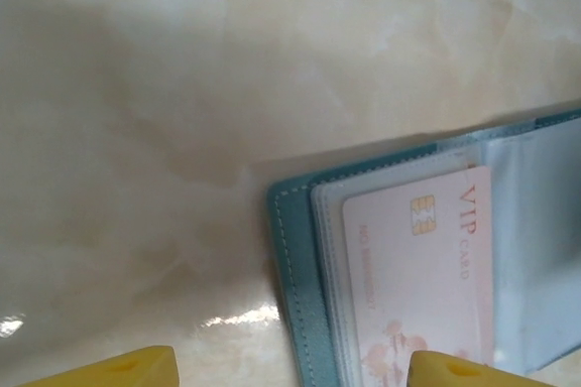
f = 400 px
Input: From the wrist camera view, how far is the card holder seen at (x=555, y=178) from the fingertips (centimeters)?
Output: About 11.8 cm from the card holder seen at (x=555, y=178).
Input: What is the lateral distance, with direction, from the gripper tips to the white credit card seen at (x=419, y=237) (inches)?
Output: My estimate is 1.6 in right.
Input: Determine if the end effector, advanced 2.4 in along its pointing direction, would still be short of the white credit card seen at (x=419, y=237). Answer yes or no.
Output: no
